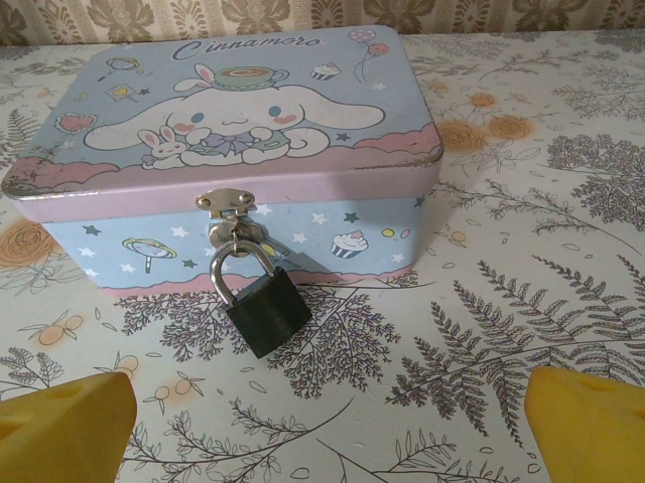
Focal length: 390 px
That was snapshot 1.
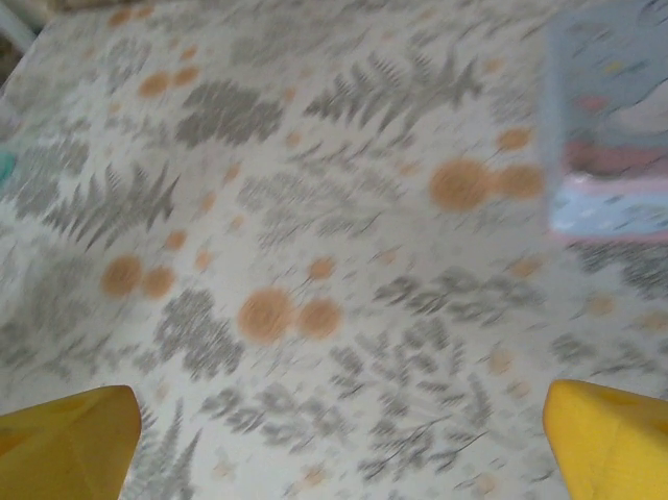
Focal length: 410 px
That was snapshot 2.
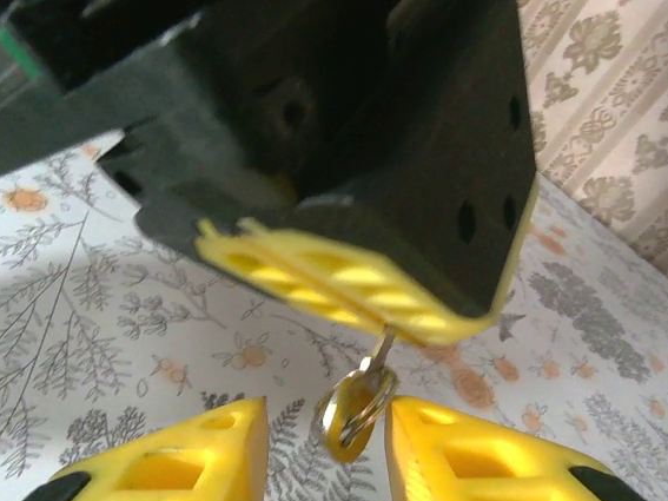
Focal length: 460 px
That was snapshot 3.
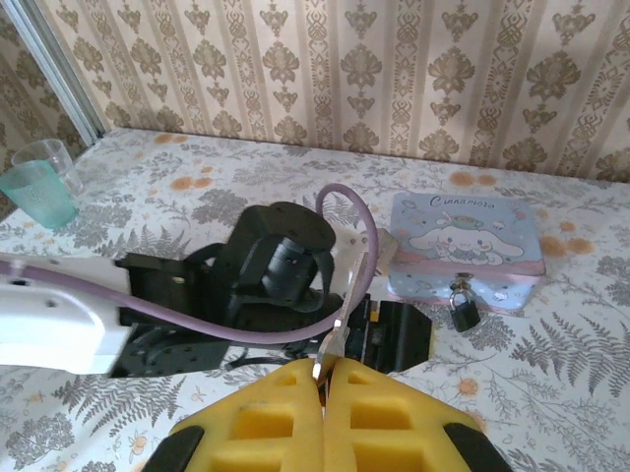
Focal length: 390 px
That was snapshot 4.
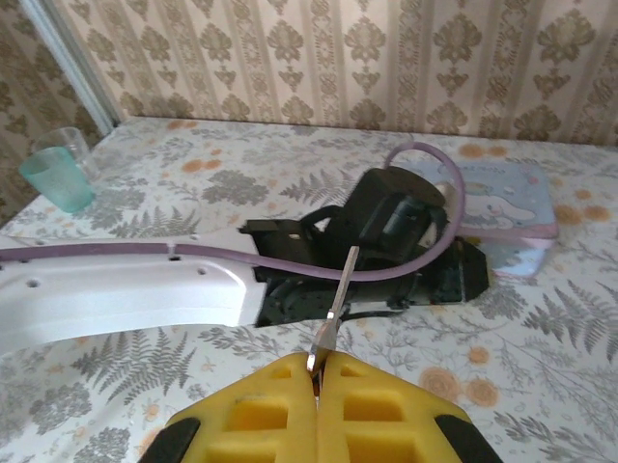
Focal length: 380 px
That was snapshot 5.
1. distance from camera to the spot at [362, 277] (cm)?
It's roughly 28.4 cm from the lens.
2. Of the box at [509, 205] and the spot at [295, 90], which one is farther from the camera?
The spot at [295, 90] is the farther one.
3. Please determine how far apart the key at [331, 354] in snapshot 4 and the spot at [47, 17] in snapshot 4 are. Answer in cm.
I get 95.7 cm.
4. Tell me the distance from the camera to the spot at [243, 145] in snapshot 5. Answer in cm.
Roughly 73.9 cm.
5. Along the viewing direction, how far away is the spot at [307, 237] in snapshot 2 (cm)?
I'd estimate 31.9 cm.
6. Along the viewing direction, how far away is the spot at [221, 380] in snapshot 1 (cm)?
About 17.3 cm from the camera.
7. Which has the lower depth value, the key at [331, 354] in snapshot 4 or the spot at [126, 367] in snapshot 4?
The key at [331, 354] in snapshot 4 is the nearer one.
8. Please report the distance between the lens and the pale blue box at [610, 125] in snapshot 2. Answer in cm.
That's 20.9 cm.
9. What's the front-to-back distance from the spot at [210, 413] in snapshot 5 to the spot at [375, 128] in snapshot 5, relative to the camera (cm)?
65.1 cm, approximately.
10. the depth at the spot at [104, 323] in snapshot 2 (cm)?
Maybe 33.5 cm.
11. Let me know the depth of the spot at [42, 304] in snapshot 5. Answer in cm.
It's about 21.3 cm away.
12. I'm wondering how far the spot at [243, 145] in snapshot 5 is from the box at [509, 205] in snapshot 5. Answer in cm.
About 49.4 cm, straight-line.
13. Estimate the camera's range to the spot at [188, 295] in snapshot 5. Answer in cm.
Somewhere near 25.0 cm.
